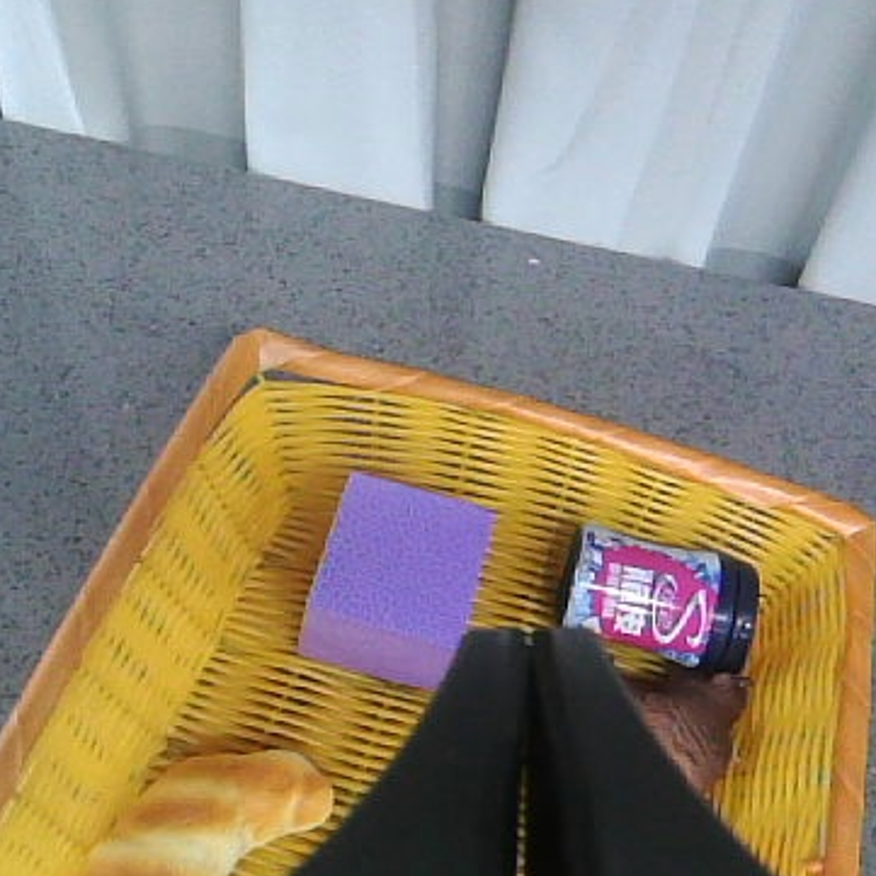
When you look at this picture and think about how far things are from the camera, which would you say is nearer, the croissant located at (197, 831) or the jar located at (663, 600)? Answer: The croissant.
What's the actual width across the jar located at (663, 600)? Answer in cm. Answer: 4.5 cm, roughly.
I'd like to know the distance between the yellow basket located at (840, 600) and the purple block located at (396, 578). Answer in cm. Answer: Around 18.4 cm.
